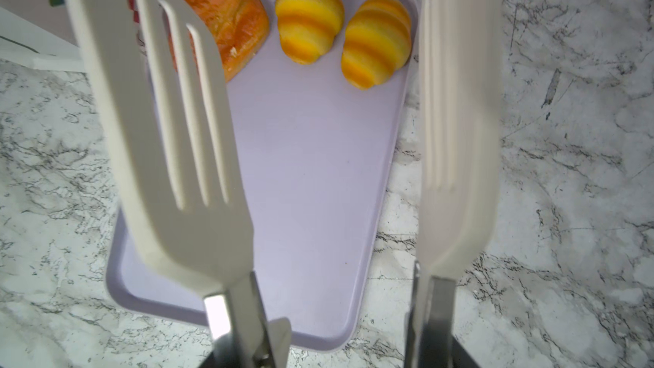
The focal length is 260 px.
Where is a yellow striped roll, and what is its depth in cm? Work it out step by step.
Pixel: (309, 8)
Endpoints: (277, 17), (343, 7)
Apparent size = √((343 − 277)² + (17 − 7)²) = 67 px
True size ≈ 6.5 cm
Depth = focal length × true size ÷ apparent size = 260 × 6.5 ÷ 67 = 25.2 cm
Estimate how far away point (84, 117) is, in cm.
27.6
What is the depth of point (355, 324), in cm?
27.2
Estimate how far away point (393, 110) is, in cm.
28.4
